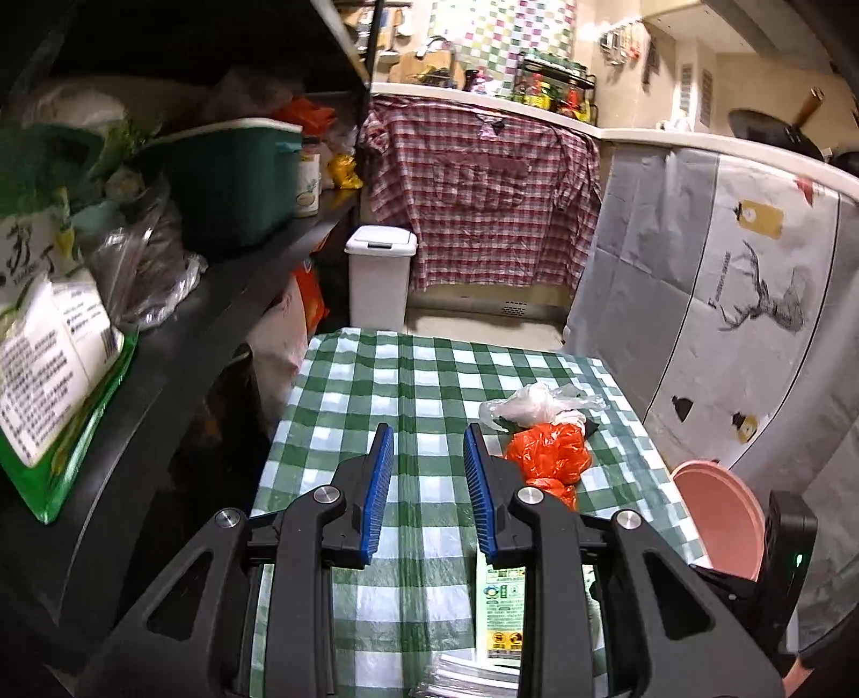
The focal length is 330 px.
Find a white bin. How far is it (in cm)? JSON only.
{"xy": [380, 253], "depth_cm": 84.6}
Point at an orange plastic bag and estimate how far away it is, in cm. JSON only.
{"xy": [547, 451], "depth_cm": 27.8}
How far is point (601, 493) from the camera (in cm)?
30.6
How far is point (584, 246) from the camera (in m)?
1.05
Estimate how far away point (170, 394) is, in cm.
15.9
